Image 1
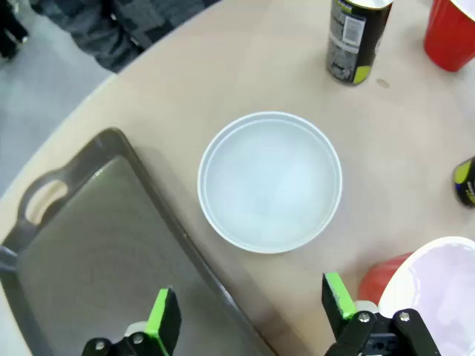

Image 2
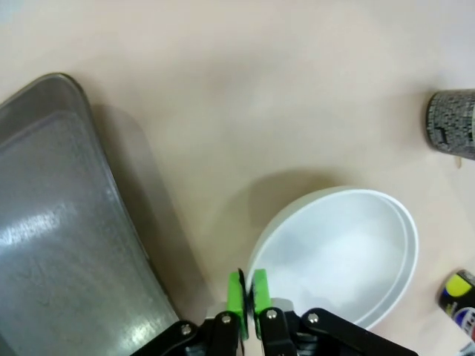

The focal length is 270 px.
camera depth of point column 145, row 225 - 17.4cm
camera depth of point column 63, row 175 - 15.9cm
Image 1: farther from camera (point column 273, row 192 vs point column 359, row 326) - point column 273, row 192
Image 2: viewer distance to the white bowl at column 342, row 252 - 15.6cm
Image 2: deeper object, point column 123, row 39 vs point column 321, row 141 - point column 321, row 141
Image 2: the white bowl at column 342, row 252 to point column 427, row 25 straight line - 21.3cm
